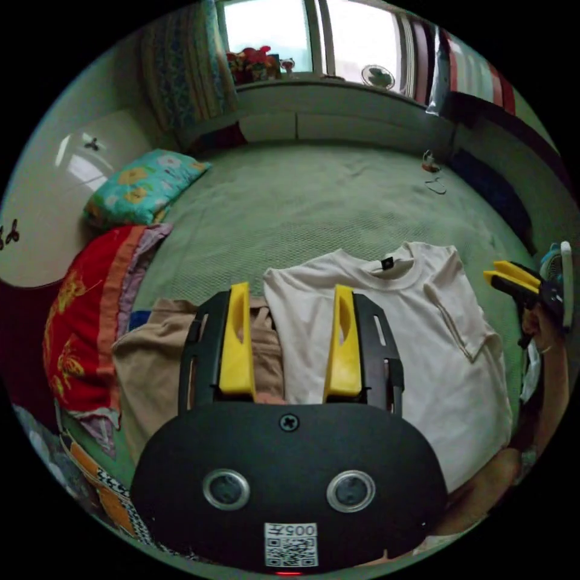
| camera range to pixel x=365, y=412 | 0.048 meters. |
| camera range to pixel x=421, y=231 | 0.380 meters. |
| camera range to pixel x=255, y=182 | 0.561 meters. |
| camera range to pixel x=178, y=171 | 0.551 meters. |
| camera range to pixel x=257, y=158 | 0.722 meters. |
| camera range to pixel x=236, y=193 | 0.527 meters. |
